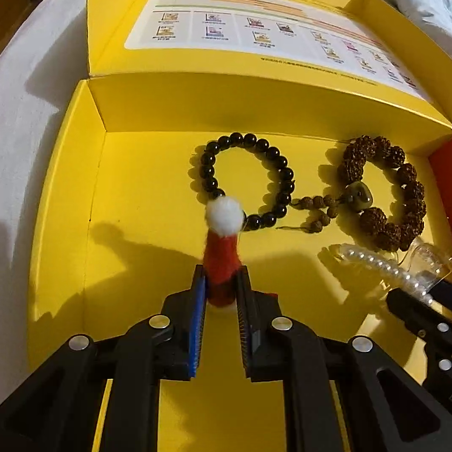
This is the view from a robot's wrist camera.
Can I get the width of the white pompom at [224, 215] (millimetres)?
13 mm
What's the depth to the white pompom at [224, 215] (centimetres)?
9.3 cm
